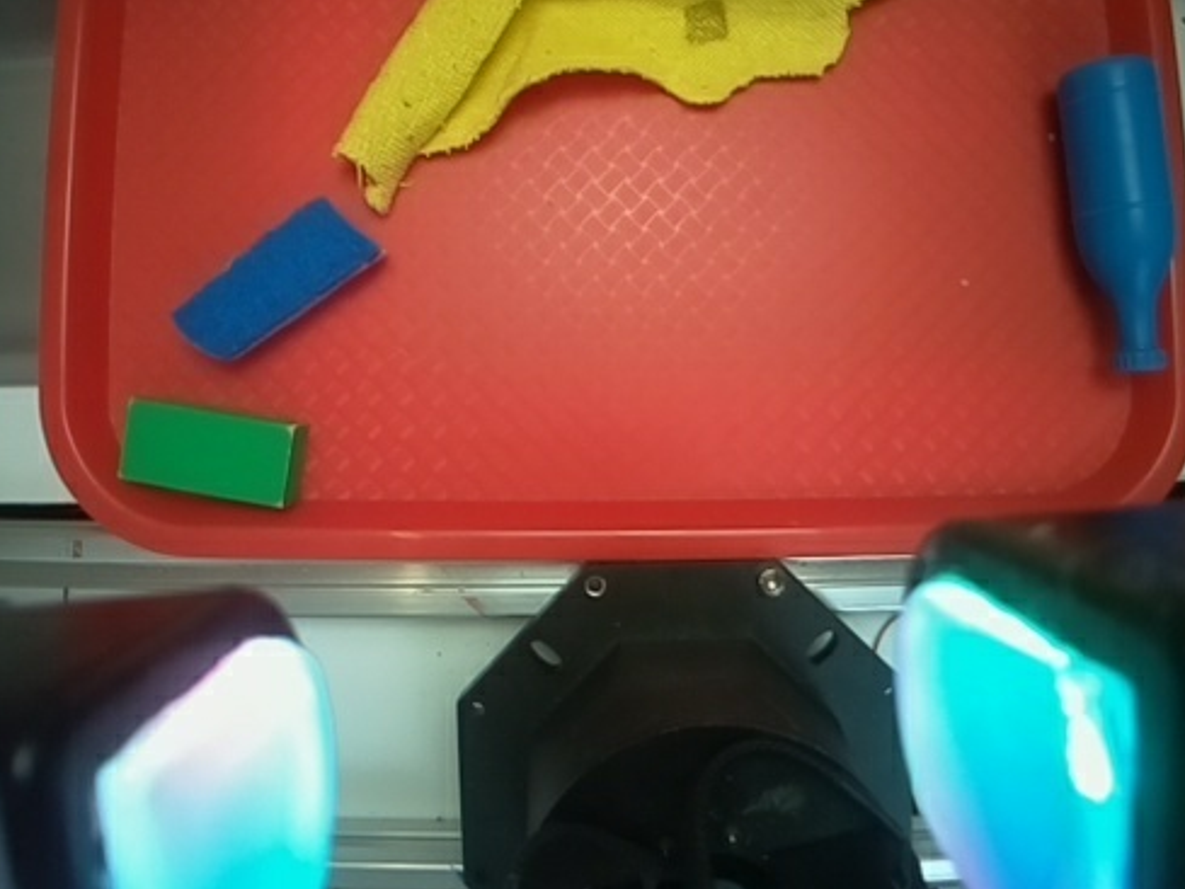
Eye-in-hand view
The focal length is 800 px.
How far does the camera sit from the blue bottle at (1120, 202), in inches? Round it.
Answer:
approximately 12 in
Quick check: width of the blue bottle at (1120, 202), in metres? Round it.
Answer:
approximately 0.04 m
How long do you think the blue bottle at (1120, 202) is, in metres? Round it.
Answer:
approximately 0.12 m
